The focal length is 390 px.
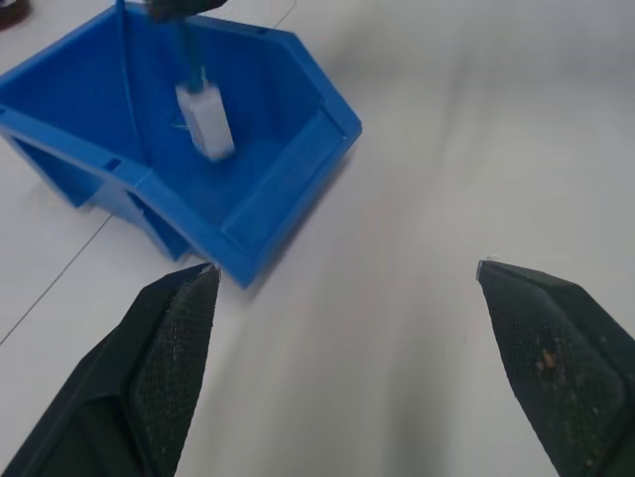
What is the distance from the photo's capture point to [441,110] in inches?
11.22

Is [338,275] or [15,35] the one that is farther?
[15,35]

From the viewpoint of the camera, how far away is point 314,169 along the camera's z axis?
21.4 cm

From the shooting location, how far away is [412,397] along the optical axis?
17.3 centimetres

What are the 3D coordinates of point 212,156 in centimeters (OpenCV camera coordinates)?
(-6.9, -5.5, 25.8)

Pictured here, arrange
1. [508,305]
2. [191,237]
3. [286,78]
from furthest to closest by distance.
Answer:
1. [286,78]
2. [191,237]
3. [508,305]

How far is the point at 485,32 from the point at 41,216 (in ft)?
1.257

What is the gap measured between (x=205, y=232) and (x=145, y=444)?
12.0 cm

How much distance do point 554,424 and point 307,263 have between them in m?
0.159

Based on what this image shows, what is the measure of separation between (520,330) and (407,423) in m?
0.104

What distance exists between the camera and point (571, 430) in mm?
67

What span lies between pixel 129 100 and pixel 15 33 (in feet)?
0.963

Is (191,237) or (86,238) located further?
(86,238)

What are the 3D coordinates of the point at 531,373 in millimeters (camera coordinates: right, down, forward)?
(43, 27, 78)

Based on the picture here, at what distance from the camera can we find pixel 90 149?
0.175 m

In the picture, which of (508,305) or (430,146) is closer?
(508,305)

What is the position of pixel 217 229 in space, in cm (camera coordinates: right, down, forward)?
(-4.5, -0.5, 17.8)

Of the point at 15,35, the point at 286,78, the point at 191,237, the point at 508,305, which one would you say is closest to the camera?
the point at 508,305

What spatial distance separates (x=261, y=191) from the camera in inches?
7.64

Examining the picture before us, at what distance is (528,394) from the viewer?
3.12 inches

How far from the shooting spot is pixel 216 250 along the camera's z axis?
17.7 cm

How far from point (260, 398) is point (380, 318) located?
6.9cm

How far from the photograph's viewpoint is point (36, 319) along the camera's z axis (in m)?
0.225
